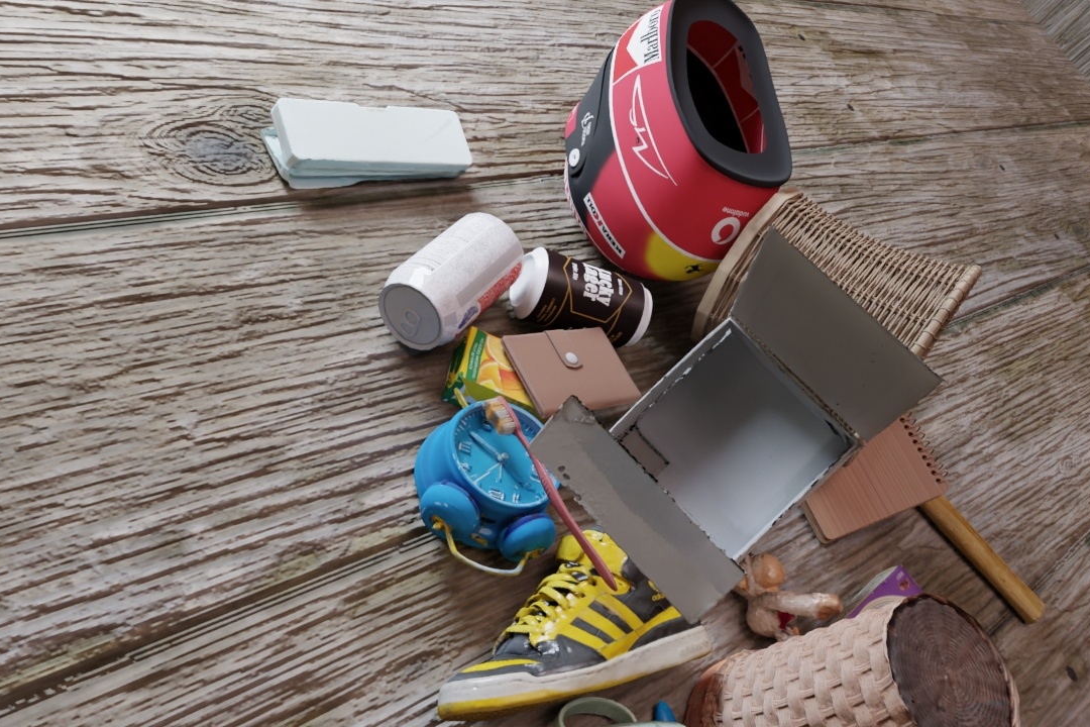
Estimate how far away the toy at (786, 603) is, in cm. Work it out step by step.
Opposite edges: (745, 556), (838, 614)
Real size across the line of sight: about 9.9 cm
Size in the image = sqrt((838 - 745)^2 + (614 - 556)^2) = 110 px
Focal length: about 930 px
Distance = focal length * real size / size in the image = 930 * 9.9 / 110 = 83.7 cm
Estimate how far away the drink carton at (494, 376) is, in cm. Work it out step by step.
Opposite edges: (441, 398), (530, 399)
Real size across the line of sight: about 7.9 cm
Size in the image = sqrt((530 - 441)^2 + (399 - 398)^2) = 89 px
Distance = focal length * real size / size in the image = 930 * 7.9 / 89 = 82.6 cm
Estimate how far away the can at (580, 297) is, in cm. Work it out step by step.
Opposite edges: (515, 280), (649, 325)
Real size across the line of sight: about 13.8 cm
Size in the image = sqrt((649 - 515)^2 + (325 - 280)^2) = 141 px
Distance = focal length * real size / size in the image = 930 * 13.8 / 141 = 91.0 cm
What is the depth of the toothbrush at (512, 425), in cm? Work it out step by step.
Opposite edges: (483, 401), (617, 587)
Real size across the line of sight: about 17.5 cm
Size in the image = sqrt((617 - 483)^2 + (587 - 401)^2) = 229 px
Distance = focal length * real size / size in the image = 930 * 17.5 / 229 = 71.1 cm
